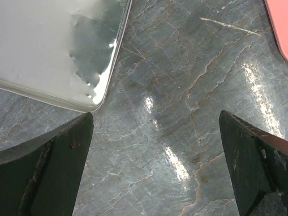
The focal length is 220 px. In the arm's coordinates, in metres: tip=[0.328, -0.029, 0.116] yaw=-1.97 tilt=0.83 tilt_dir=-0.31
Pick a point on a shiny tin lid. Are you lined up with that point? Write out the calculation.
Shiny tin lid: pixel (42, 26)
Where the gripper would land if lowered vertically: (165, 101)
Error right in the picture: about -0.141 m
Error up in the picture: about 0.085 m
Picture right, in the arm's axes = (cos(yaw), sin(yaw)) = (cos(-1.97), sin(-1.97)) = (-0.389, -0.921)
Picture up, in the arm's axes = (-sin(yaw), cos(yaw)) = (0.921, -0.389)
Move = error right * picture right + error up * picture up = -0.141 * (-0.389, -0.921) + 0.085 * (0.921, -0.389) = (0.133, 0.097) m
Goal = tip + move = (0.328, -0.029) + (0.133, 0.097) = (0.461, 0.068) m
Distance to move = sqrt(0.133^2 + 0.097^2) = 0.165 m
Lined up (within 0.02 m)? 0.165 >= 0.02, so no
